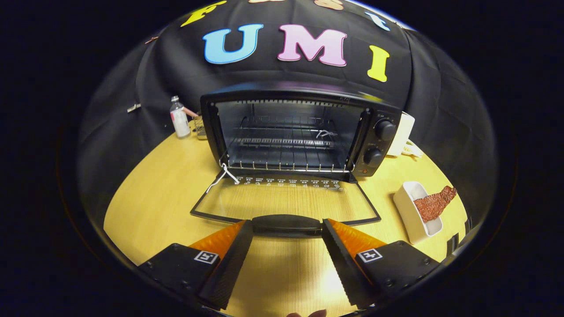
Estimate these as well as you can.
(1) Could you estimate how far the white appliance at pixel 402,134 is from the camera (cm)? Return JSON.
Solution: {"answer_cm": 31.6}
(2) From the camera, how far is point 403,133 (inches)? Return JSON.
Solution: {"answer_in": 12.4}
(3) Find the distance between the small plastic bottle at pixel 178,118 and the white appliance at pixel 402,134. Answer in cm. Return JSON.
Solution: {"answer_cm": 74.1}
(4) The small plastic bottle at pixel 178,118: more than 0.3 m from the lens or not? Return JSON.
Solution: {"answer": true}
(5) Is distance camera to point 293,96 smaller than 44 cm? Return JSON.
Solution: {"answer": true}
